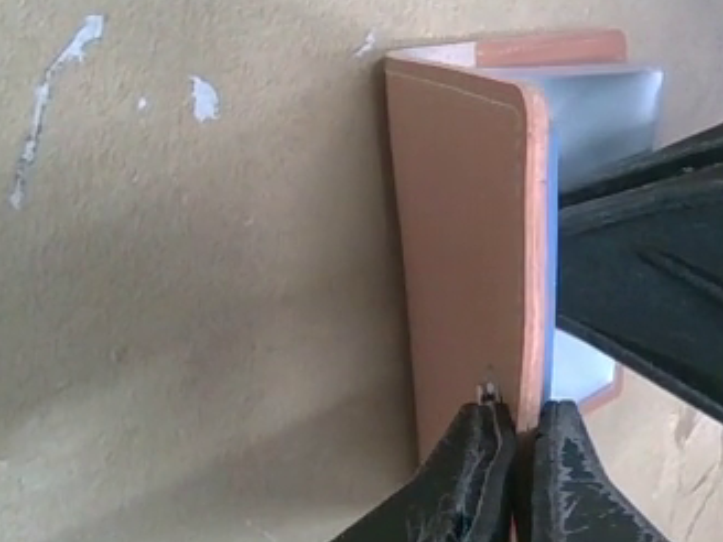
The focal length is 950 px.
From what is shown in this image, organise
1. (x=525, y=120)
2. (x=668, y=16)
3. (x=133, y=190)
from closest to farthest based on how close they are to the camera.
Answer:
1. (x=525, y=120)
2. (x=133, y=190)
3. (x=668, y=16)

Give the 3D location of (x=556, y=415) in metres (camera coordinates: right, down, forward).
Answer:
(0.027, 0.020, 0.130)

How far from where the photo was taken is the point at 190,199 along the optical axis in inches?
6.55

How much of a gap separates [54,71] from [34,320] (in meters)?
0.036

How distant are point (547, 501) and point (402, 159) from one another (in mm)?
97

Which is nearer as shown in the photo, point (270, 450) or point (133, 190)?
point (133, 190)

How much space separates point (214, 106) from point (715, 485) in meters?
0.259

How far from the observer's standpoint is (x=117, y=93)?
15.5cm

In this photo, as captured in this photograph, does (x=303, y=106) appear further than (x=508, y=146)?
Yes

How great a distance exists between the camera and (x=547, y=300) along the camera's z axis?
5.32 inches

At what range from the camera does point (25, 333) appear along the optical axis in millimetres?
152

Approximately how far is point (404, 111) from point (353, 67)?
15 millimetres

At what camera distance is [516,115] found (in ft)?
0.438

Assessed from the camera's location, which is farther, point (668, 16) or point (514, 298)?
point (668, 16)

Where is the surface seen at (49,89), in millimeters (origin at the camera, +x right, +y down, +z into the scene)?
(-43, -26, 148)

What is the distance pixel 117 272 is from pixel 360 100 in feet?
0.186

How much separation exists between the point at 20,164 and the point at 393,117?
66 mm

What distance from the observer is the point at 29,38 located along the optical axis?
0.475 ft

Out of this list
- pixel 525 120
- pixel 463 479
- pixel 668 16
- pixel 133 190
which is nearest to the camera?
pixel 463 479

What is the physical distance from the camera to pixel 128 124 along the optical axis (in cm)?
15.7

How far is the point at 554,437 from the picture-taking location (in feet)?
0.390

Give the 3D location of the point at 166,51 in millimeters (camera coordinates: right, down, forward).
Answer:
(-29, -35, 159)

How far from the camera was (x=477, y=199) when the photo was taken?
15.0 centimetres
